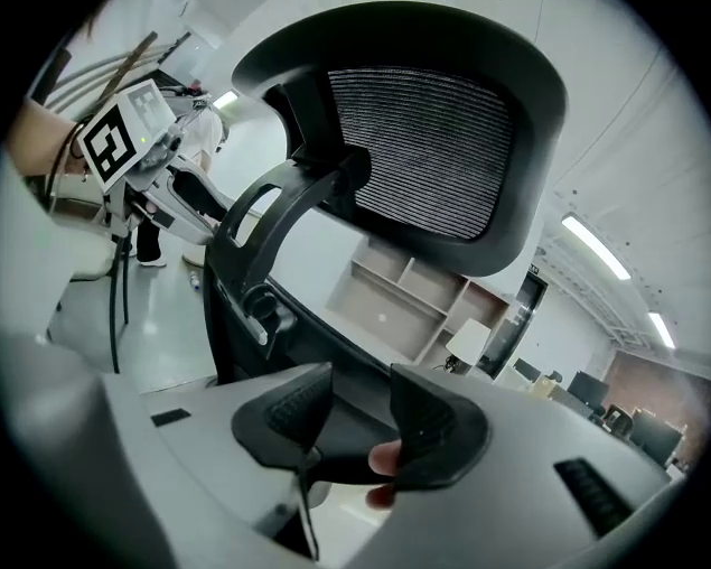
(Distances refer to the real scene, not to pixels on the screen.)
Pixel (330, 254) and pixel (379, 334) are 23 inches apart.
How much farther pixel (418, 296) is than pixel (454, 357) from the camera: 8 inches.
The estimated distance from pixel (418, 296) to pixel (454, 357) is 14 inches.
